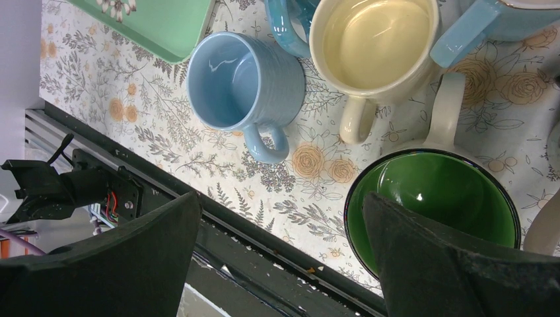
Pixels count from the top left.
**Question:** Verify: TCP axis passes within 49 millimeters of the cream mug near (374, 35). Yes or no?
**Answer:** no

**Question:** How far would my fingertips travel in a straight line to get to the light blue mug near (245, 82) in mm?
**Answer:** It's 234 millimeters.

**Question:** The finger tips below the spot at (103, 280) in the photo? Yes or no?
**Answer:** No.

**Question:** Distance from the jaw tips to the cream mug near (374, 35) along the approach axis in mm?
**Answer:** Roughly 191 millimeters.

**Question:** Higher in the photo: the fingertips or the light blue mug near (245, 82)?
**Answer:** In the photo, the light blue mug near (245, 82) appears higher than the fingertips.

